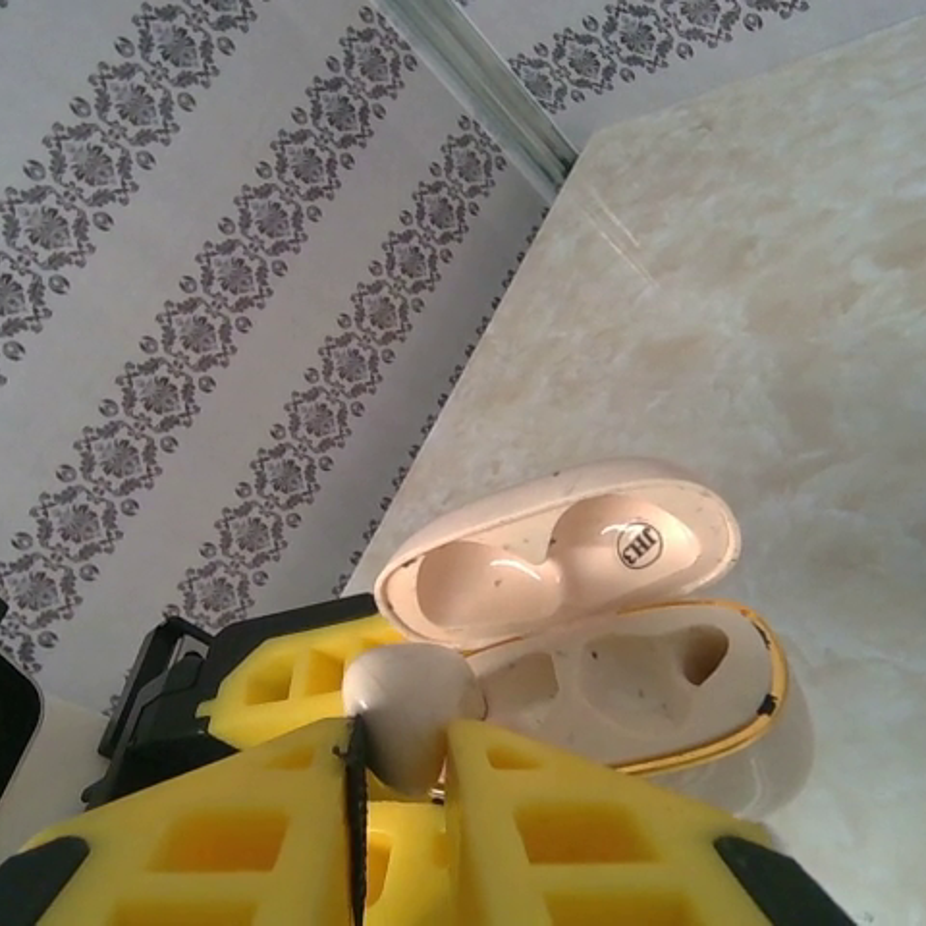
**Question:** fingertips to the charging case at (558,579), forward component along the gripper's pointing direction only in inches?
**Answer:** ~0.9in

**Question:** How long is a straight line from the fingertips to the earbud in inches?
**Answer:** ~0.4in

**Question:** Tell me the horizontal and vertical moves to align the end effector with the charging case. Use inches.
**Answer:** Right by 0.9in, up by 0.4in

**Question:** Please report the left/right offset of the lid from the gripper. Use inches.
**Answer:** Right by 0.6in

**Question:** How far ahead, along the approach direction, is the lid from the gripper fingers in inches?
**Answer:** ~0.9in

